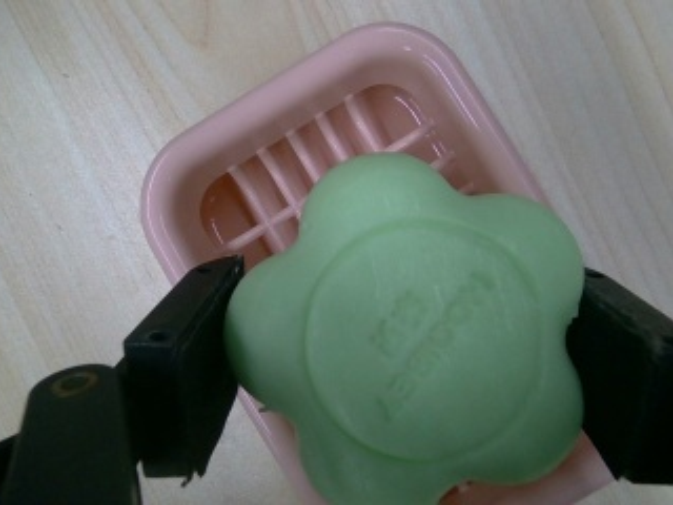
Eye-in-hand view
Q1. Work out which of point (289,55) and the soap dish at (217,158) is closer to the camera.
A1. The soap dish at (217,158) is nearer.

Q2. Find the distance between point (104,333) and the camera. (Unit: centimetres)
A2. Depth: 14.2 cm.

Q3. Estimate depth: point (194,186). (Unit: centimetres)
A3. It's 11.1 cm away.

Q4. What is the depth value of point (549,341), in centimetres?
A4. Around 7.3 cm.

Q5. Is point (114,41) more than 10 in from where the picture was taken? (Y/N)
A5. N

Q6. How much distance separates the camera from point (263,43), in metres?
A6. Roughly 0.138 m from the viewpoint.

